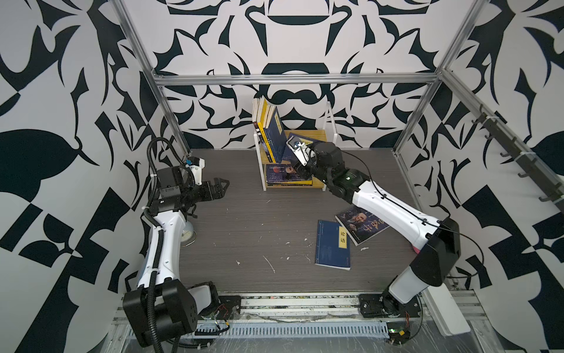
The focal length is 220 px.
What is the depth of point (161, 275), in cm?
41.5
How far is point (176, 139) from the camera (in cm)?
119.4
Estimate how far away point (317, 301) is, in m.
0.770
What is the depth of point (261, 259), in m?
0.867
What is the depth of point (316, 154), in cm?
59.5
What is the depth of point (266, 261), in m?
0.861
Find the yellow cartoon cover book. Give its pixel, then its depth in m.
(265, 135), 0.793 m
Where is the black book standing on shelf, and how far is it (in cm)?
(257, 129), 77.2 cm
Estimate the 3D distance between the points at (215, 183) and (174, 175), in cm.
13.3
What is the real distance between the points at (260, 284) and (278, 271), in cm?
7.7
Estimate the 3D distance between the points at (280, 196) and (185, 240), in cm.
42.8
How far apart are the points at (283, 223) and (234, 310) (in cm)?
36.1
